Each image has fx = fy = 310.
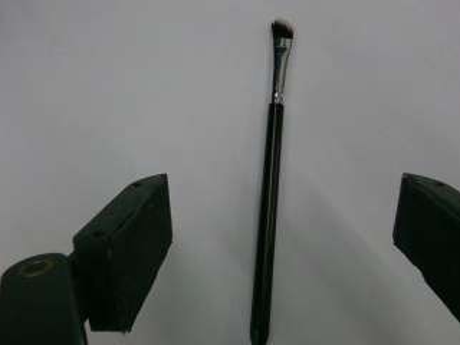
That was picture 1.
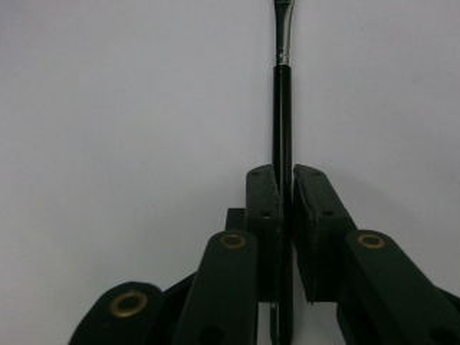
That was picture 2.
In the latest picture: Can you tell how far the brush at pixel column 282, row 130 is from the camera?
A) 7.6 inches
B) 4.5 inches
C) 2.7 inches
B

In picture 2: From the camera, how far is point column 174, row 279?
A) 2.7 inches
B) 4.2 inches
B

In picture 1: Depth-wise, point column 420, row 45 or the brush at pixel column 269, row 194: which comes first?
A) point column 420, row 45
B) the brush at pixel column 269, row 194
B

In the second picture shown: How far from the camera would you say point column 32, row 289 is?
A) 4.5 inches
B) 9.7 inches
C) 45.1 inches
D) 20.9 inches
A

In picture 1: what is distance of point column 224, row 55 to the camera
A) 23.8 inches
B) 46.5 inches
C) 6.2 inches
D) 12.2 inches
C

